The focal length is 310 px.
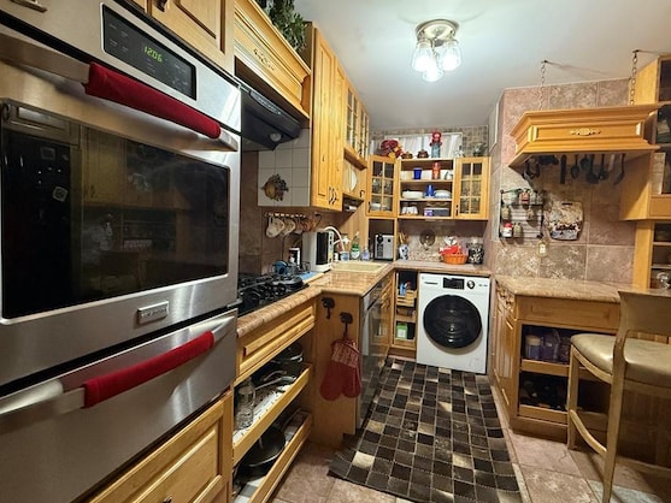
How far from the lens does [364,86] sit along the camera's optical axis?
2491 millimetres

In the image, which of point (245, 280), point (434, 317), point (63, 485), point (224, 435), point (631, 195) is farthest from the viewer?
point (434, 317)

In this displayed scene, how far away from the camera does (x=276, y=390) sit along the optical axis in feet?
4.89

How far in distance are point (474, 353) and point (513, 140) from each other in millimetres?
1831

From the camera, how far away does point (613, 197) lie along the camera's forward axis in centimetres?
223

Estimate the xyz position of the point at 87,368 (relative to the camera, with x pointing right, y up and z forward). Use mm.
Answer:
(-419, -198, 553)

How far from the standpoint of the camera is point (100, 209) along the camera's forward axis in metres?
0.58

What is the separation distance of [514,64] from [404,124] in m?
1.46

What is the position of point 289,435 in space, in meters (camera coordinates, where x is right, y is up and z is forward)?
(-0.23, -0.93, 1.63)

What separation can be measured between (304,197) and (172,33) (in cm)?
117

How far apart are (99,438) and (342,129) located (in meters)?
2.14

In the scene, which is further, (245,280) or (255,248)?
(255,248)

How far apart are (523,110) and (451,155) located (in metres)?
1.04

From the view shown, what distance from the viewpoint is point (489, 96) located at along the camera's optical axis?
101 inches

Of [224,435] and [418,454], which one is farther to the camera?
[418,454]

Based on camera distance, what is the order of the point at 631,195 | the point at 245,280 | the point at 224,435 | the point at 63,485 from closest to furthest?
the point at 63,485
the point at 224,435
the point at 245,280
the point at 631,195

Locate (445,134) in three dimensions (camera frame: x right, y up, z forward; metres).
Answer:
(1.25, 1.34, 3.41)

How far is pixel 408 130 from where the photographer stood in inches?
139

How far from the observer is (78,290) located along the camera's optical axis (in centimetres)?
55

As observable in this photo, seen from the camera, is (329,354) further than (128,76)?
Yes

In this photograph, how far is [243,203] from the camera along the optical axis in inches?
81.8

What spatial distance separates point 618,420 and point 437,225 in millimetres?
2346

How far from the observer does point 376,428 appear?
6.35 feet
